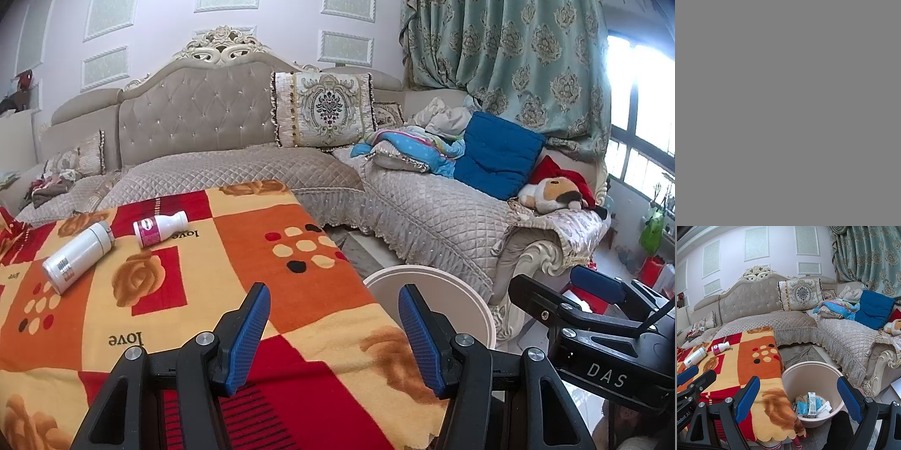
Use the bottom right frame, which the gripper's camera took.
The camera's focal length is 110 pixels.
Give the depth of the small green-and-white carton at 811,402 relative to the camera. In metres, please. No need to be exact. Seen from the camera, the small green-and-white carton at 811,402 lies at a depth of 0.38 metres.
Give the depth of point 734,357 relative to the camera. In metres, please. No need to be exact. Seen from the camera, point 734,357 lies at a depth of 0.44 metres.
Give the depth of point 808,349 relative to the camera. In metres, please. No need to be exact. Seen from the camera, point 808,349 lies at a depth of 1.29 metres.
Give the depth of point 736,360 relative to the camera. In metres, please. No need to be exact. Seen from the camera, point 736,360 lies at a depth of 0.42 metres.
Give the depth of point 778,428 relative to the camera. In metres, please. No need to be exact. Seen from the camera, point 778,428 lies at a depth of 0.17 metres.
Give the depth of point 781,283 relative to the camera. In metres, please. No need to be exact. Seen from the camera, point 781,283 lies at a depth of 1.48 metres.
